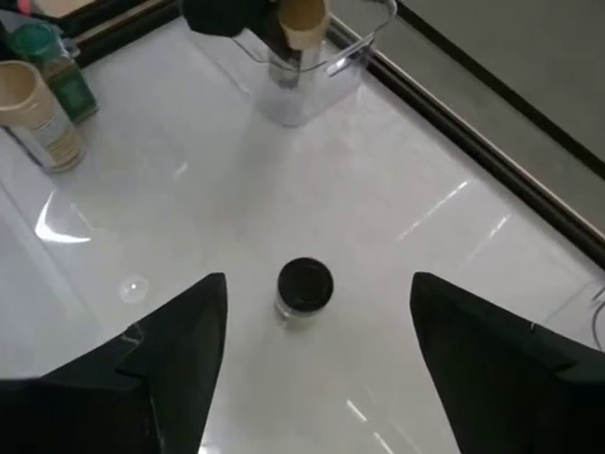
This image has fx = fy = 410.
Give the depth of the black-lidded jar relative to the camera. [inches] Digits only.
12.6
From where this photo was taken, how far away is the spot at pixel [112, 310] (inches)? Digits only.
15.7
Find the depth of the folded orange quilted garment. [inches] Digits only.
no folded orange quilted garment in view
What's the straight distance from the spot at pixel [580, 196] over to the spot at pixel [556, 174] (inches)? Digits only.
4.7
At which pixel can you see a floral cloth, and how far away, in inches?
not in this picture
